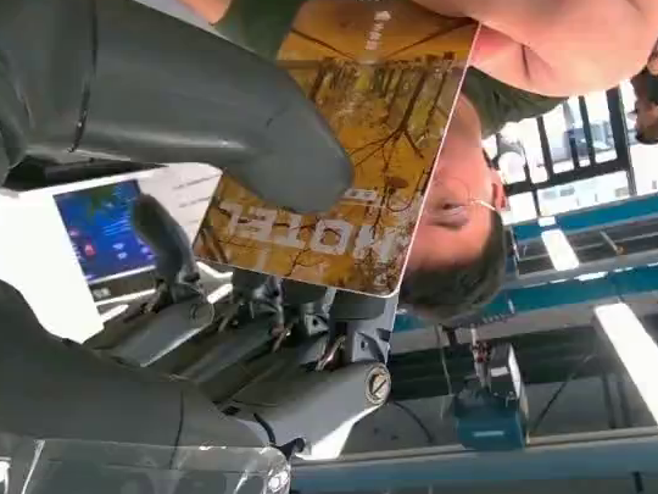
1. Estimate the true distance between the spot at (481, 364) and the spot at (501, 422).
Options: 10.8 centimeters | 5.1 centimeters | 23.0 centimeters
23.0 centimeters
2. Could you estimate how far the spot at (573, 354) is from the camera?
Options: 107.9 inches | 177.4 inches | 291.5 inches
107.9 inches
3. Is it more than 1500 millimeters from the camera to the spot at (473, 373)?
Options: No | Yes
Yes
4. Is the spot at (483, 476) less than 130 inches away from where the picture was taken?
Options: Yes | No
Yes
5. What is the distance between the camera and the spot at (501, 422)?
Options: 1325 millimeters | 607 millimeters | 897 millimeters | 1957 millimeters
1957 millimeters
